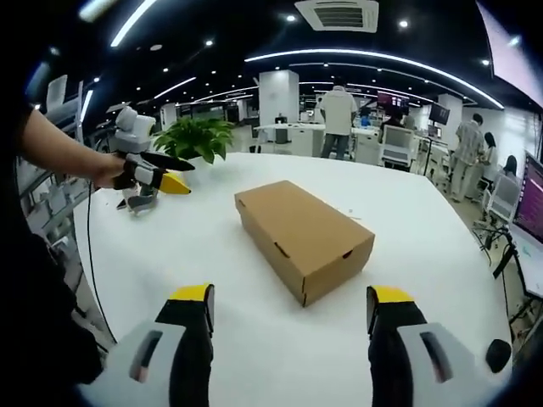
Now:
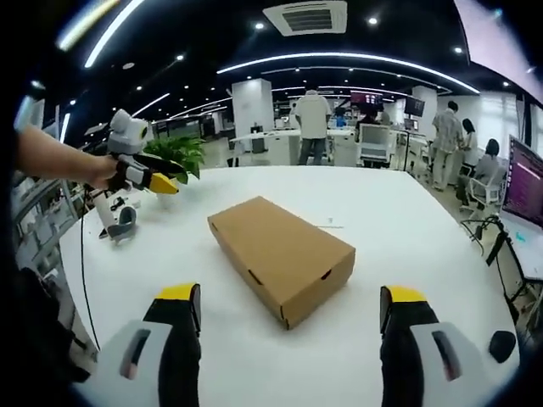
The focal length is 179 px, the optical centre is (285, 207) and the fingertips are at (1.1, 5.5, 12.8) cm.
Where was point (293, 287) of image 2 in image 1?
[316, 263]
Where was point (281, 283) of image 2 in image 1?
[305, 258]
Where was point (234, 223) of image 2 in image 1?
[261, 201]
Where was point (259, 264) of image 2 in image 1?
[284, 240]
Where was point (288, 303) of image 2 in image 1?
[312, 275]
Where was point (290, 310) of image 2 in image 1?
[310, 285]
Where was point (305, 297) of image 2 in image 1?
[327, 273]
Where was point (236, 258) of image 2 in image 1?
[261, 232]
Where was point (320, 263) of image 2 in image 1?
[342, 244]
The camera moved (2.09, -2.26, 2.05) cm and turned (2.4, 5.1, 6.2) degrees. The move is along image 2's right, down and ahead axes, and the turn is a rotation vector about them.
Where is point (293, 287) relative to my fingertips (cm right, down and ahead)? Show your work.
In image 1: (316, 263)
Lens distortion: too large to triangulate
Estimated depth ≈ 21.5 cm
Right of the camera ≈ 1.0 cm
Down from the camera ≈ 10.5 cm
From the fingertips = (right, down, depth) - fingertips = (1.0, 10.5, 21.5) - (1.1, 5.5, 12.8) = (-0.1, 5.0, 8.7) cm
Between the fingers? no
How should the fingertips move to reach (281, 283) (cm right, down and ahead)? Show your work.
In image 1: (305, 258)
Lens distortion: too large to triangulate
Estimated depth ≈ 22.3 cm
Right of the camera ≈ -0.6 cm
Down from the camera ≈ 10.2 cm
From the fingertips = (right, down, depth) - fingertips = (-0.6, 10.2, 22.3) - (1.1, 5.5, 12.8) = (-1.7, 4.7, 9.5) cm
Between the fingers? no
